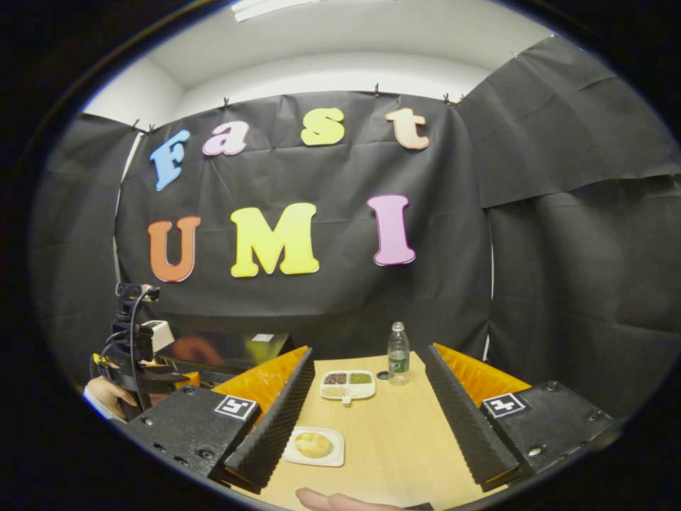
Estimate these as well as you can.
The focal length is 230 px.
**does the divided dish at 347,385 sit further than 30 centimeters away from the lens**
Yes

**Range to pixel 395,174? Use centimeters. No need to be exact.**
87 centimeters

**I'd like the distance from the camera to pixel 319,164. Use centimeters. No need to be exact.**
87 centimeters

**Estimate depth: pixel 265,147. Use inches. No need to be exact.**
34 inches

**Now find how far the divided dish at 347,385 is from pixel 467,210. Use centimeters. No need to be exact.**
85 centimeters

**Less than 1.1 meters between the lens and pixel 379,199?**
Yes

